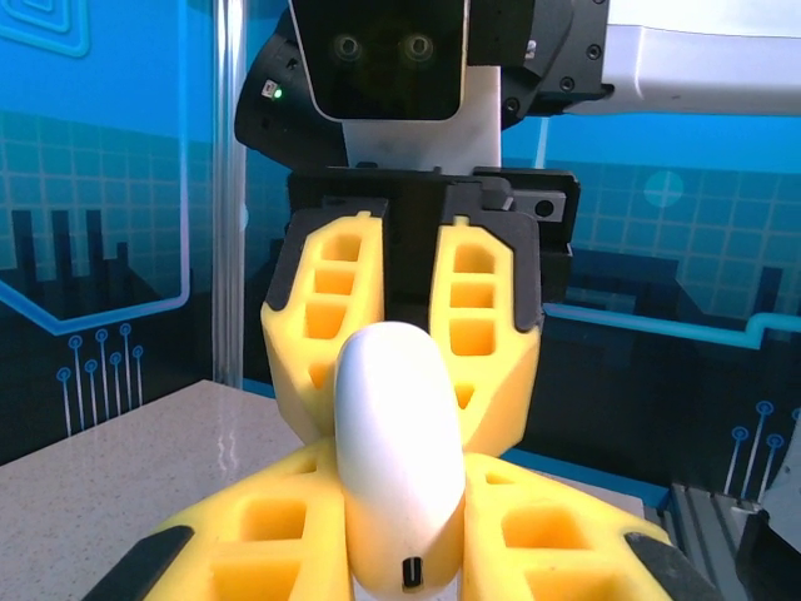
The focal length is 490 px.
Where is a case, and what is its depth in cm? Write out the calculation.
Pixel: (391, 426)
Edge pixels: (336, 464), (463, 456)
Span in pixels = √((463 − 336)² + (464 − 456)²) = 127 px
Real span ≈ 1.9 cm
Depth = focal length × real span / span in pixels = 490 × 1.9 / 127 = 7.3 cm
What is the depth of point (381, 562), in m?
0.069
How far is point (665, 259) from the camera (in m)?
0.600
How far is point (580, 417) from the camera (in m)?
0.673
